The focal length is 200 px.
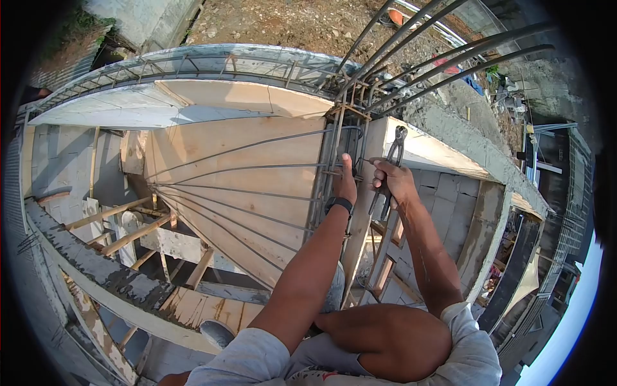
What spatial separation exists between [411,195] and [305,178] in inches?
14.55

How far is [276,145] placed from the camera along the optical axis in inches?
28.36

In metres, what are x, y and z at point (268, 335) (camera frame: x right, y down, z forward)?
(-0.055, 0.188, 0.216)

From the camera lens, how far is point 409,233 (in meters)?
0.36

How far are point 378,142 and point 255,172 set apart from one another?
49.9cm

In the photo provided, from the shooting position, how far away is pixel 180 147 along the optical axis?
1213 millimetres

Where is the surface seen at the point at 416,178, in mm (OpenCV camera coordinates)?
(846, -145, 1376)

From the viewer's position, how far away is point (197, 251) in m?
1.65

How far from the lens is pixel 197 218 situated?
1.09 meters

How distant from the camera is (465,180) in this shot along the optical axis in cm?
88.3

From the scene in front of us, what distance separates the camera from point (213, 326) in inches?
18.69

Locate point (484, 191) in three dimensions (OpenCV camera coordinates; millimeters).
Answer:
(936, -31, 742)

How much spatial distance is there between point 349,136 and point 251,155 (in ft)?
1.37

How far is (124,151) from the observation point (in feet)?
6.55

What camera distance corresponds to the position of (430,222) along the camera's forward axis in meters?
0.34

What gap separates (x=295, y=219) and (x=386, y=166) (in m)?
0.39
